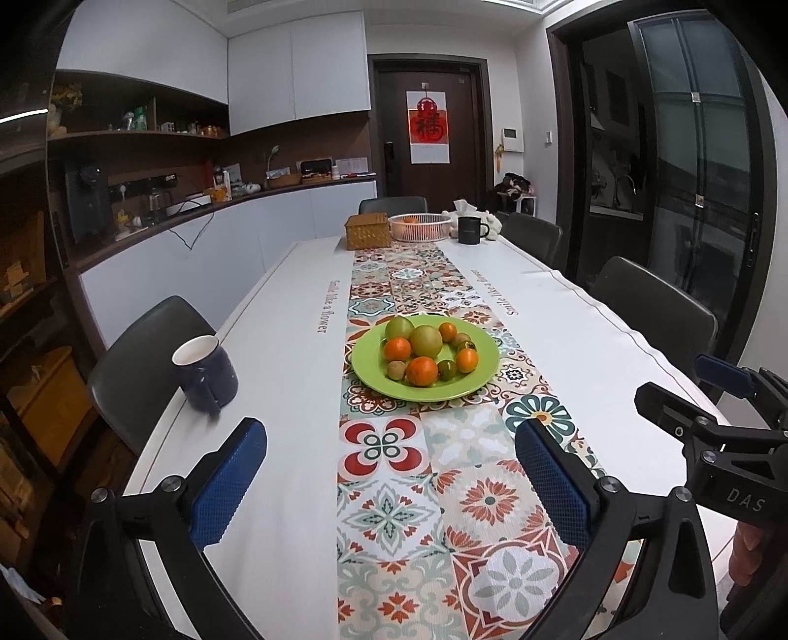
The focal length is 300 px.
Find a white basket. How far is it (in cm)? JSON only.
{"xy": [431, 227], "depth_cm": 106.3}
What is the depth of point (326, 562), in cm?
20.6
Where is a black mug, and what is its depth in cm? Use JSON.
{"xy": [469, 225], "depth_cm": 101.7}
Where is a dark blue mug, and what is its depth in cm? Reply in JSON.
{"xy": [206, 374], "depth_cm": 35.0}
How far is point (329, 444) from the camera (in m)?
0.329
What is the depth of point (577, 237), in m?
1.779
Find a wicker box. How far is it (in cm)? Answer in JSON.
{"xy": [368, 230], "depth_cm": 102.0}
